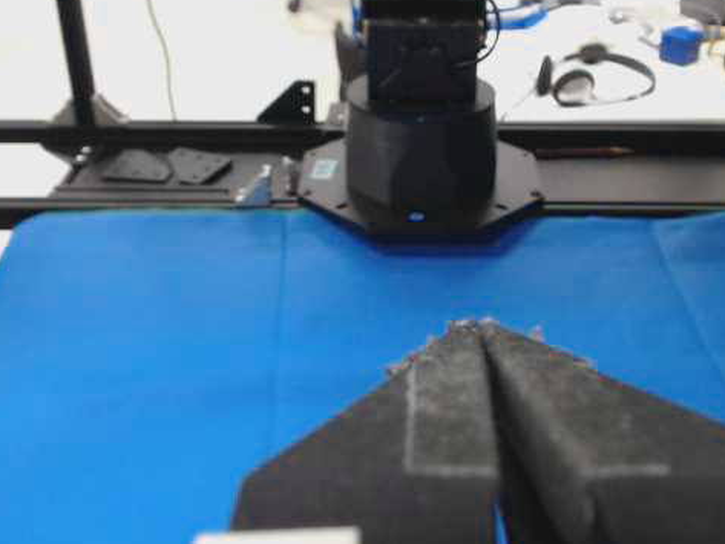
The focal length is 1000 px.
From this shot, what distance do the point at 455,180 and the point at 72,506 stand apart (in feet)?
1.238

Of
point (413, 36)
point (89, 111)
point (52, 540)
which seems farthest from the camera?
point (89, 111)

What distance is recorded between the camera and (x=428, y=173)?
29.71 inches

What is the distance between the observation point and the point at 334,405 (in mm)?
601

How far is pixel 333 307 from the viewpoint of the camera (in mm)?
695

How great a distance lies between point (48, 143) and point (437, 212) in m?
0.419

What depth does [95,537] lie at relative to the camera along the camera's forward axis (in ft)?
1.683

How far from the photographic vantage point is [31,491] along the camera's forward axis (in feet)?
1.766

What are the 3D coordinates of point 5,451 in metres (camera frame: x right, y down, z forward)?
(-0.202, 0.102, 0.567)

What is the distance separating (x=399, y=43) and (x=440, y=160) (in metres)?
0.095

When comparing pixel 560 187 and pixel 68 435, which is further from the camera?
pixel 560 187

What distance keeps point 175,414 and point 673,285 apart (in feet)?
1.193

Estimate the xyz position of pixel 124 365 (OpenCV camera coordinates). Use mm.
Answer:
(-151, 60, 639)

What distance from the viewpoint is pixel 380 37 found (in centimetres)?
70.2

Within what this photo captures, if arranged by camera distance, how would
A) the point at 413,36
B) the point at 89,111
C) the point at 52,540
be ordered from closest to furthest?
the point at 52,540 → the point at 413,36 → the point at 89,111

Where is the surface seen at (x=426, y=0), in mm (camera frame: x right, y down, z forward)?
(44, -186, 689)

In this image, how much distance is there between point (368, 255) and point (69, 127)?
1.217 feet

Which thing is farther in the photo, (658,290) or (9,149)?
(9,149)

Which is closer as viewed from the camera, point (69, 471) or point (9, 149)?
point (69, 471)

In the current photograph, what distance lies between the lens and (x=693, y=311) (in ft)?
2.232

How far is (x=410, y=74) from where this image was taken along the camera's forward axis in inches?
28.25

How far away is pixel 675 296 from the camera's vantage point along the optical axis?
70.2cm

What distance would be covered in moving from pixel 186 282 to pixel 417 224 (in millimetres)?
178
